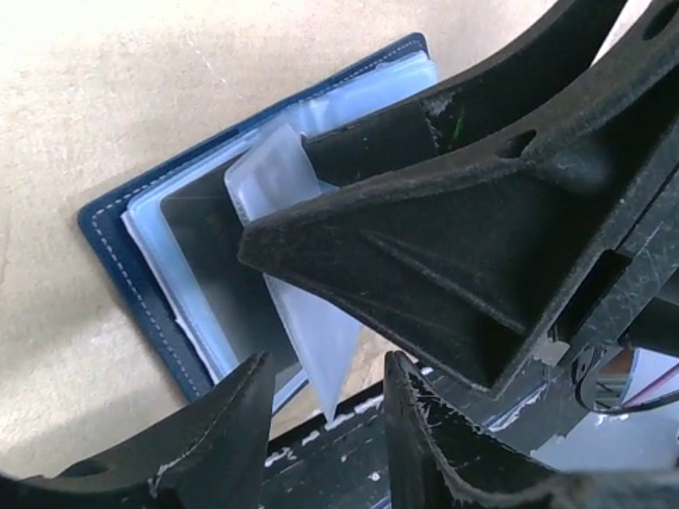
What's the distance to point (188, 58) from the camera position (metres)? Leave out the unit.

0.171

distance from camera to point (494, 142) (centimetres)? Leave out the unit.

12.2

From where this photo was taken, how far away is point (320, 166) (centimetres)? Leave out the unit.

19.9

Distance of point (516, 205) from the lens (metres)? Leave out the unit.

0.121

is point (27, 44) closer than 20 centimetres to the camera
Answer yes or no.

yes

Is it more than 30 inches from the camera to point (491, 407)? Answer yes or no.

no

